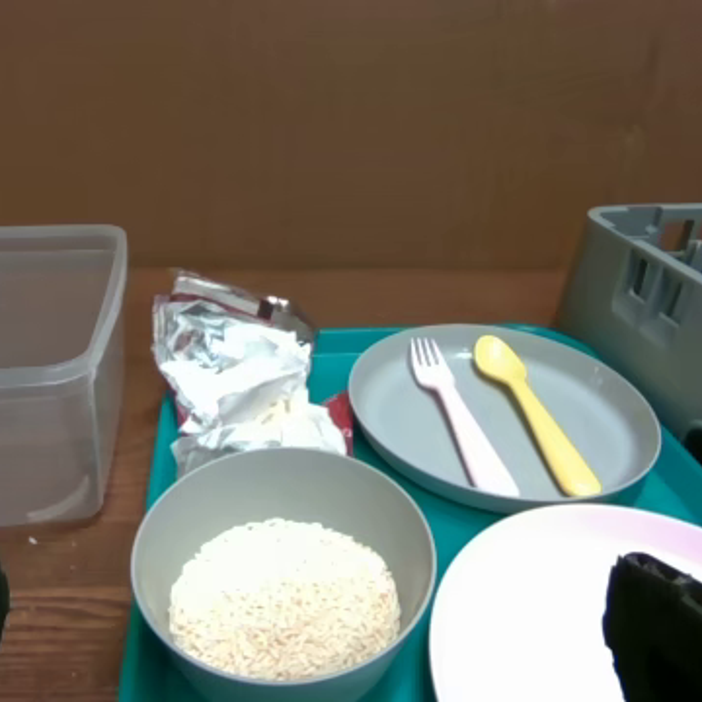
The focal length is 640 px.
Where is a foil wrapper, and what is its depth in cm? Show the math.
Position in the image: (234, 338)
Opposite edges: (169, 381), (310, 353)
Apparent size = √((310 − 169)² + (381 − 353)²) = 144 px
True size ≈ 8.6 cm
Depth = focal length × true size ÷ apparent size = 640 × 8.6 ÷ 144 = 38.2 cm
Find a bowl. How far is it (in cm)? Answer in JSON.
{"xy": [291, 484], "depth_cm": 30.3}
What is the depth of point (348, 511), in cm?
29.7
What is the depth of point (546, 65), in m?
0.547
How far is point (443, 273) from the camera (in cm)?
61.9
